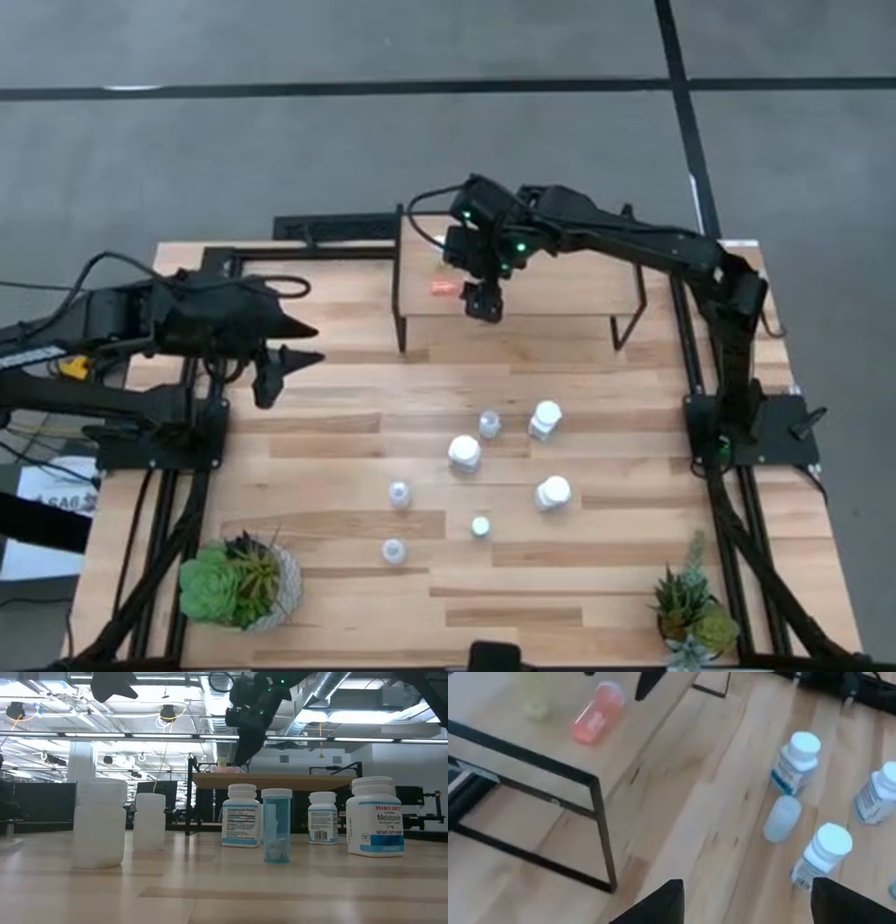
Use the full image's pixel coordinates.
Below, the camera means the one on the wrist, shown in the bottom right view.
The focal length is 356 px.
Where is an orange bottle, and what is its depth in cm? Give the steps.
Position in the image: (598, 713)
Opposite edges: (588, 706), (614, 723)
Apparent size = sqrt((614 - 588)^2 + (723 - 706)^2) = 31 px
Real size ≈ 2.9 cm
Depth = focal length * real size / apparent size = 356 * 2.9 / 31 = 33.3 cm
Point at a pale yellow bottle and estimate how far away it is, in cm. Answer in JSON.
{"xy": [522, 676], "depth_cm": 27.9}
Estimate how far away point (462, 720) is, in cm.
30.0
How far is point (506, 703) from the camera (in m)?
0.32
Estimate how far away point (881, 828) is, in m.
0.51
